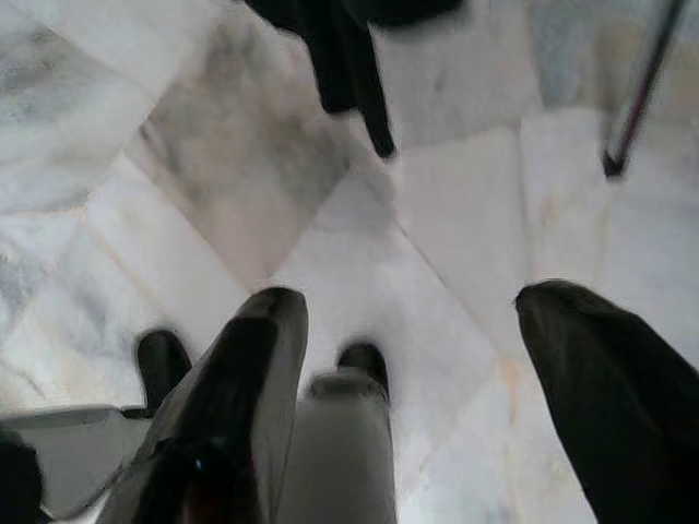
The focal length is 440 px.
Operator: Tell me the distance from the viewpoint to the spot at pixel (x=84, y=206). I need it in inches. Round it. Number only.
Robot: 27
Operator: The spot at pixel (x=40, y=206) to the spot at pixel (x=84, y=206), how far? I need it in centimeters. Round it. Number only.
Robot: 7
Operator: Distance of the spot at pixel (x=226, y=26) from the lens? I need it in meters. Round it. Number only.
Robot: 0.68
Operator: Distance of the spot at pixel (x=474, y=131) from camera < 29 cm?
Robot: No
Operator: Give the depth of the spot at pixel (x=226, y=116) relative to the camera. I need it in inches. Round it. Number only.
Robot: 26
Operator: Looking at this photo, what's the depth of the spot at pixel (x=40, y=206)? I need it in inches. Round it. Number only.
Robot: 27
